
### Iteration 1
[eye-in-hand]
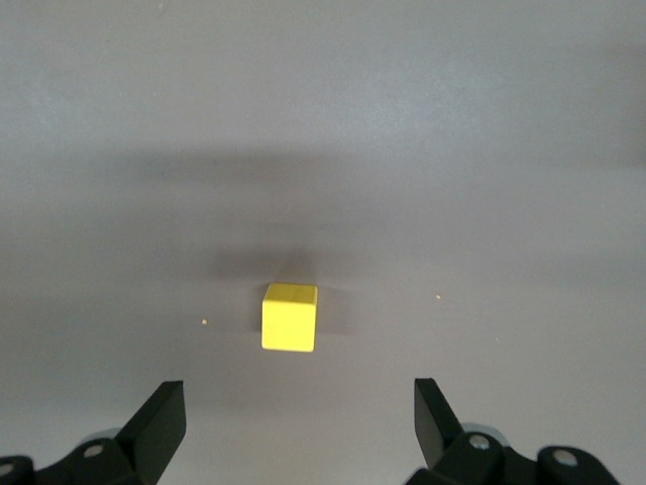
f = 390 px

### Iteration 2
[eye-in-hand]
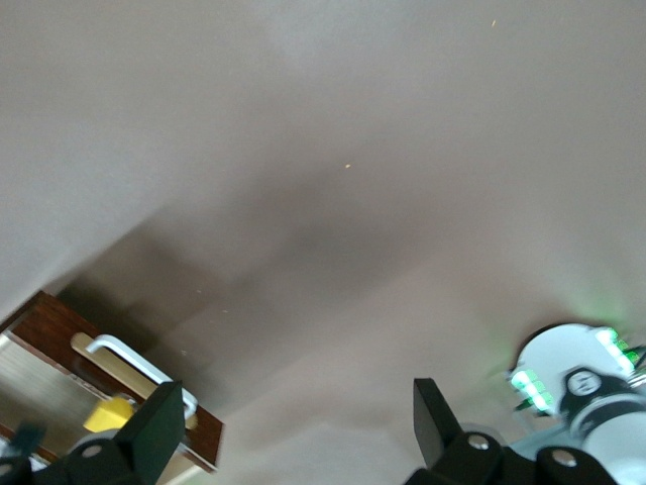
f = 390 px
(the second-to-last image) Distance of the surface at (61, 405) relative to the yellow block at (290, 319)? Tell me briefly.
Approximately 313 mm.
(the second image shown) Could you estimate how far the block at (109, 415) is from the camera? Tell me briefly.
498 mm from the camera.
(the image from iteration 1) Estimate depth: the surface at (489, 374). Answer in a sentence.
It's roughly 425 mm from the lens.
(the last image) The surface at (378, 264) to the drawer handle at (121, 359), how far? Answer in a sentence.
I'd say 394 mm.
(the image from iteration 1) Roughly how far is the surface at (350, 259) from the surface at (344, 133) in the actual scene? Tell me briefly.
Roughly 123 mm in a straight line.
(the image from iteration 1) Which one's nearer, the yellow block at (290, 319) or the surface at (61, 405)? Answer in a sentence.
That would be the yellow block at (290, 319).
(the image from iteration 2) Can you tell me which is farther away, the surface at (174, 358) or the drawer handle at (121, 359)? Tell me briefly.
The surface at (174, 358), by depth.
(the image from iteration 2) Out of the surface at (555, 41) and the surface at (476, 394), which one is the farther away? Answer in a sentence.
That's the surface at (476, 394).
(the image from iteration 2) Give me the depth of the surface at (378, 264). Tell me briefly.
Somewhere near 621 mm.
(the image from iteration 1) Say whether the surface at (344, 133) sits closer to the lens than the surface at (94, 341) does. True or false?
True.
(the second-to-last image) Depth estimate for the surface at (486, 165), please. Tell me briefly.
Looks like 368 mm.
